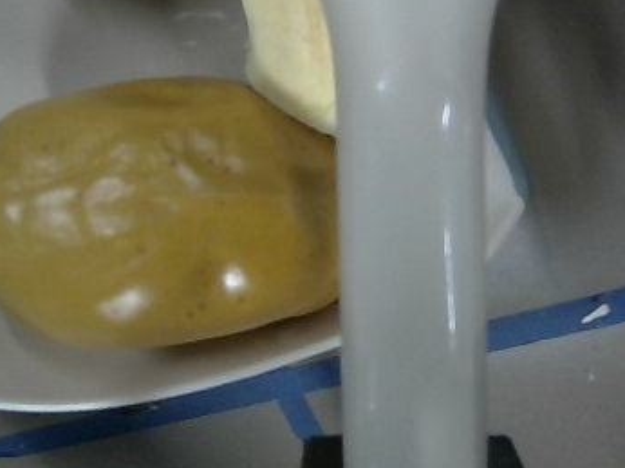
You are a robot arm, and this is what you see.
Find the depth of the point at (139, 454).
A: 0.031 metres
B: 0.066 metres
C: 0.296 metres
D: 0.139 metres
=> C: 0.296 metres
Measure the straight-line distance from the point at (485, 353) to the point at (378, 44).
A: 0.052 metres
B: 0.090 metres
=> A: 0.052 metres
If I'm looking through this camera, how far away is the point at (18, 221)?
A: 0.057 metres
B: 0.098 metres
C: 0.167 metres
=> C: 0.167 metres
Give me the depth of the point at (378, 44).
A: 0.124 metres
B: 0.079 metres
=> A: 0.124 metres
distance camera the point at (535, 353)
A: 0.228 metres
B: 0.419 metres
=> A: 0.228 metres
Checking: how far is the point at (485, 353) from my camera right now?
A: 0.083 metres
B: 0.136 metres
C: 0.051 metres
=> B: 0.136 metres
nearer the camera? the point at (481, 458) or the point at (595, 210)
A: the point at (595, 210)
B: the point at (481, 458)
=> B: the point at (481, 458)
